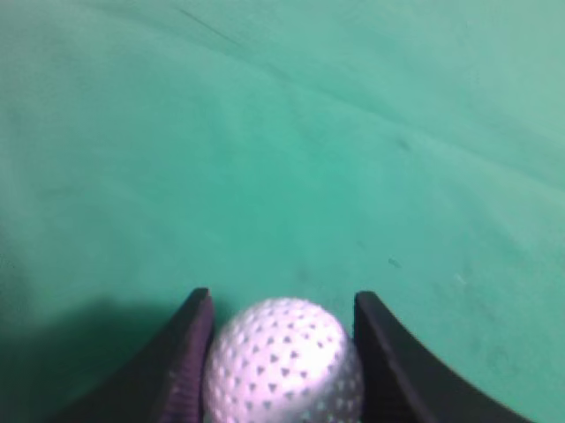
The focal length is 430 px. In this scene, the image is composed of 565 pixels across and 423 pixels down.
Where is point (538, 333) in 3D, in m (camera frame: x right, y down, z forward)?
(0.121, 0.066, 0.208)

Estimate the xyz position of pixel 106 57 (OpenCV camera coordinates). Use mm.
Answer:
(-79, -61, 193)

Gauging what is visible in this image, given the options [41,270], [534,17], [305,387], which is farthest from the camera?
[41,270]

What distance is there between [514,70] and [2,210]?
0.792 ft

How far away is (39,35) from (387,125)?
15.9 cm

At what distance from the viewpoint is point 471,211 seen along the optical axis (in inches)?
7.90

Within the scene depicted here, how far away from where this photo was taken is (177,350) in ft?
0.278

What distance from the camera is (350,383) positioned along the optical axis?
94mm

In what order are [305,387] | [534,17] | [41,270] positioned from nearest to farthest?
[305,387], [534,17], [41,270]

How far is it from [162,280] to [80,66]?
0.343ft

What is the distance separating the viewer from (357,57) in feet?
0.627

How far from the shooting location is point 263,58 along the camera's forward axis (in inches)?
7.55

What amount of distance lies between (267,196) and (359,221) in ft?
0.146

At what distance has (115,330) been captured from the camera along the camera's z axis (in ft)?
0.699

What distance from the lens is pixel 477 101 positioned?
19.3 cm

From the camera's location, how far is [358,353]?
10.1cm

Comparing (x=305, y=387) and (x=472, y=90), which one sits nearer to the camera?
(x=305, y=387)

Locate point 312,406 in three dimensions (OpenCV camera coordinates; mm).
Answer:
(6, 43, 88)

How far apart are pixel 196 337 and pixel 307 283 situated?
0.394 ft

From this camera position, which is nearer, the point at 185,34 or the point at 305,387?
the point at 305,387

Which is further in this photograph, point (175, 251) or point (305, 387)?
point (175, 251)

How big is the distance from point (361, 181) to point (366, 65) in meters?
0.052

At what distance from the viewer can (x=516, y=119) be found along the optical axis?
0.636ft
